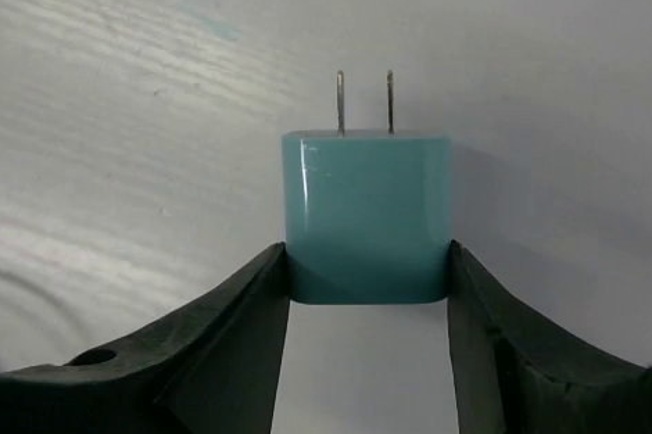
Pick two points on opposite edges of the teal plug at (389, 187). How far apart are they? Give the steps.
Physical size ≈ 4.0 cm
Opposite edges: (285, 189), (449, 186)
Size in the image = √((449 - 285)² + (189 - 186)²) = 164 px
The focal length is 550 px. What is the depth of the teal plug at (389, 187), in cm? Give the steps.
Distance = focal length × physical size / size in the image = 550 × 4.0 / 164 = 13.4 cm
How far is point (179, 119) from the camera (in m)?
0.186
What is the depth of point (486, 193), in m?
0.198
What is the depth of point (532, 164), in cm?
19.8
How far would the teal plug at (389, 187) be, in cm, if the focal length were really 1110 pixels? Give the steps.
Distance = focal length × physical size / size in the image = 1110 × 4.0 / 164 = 27.1 cm
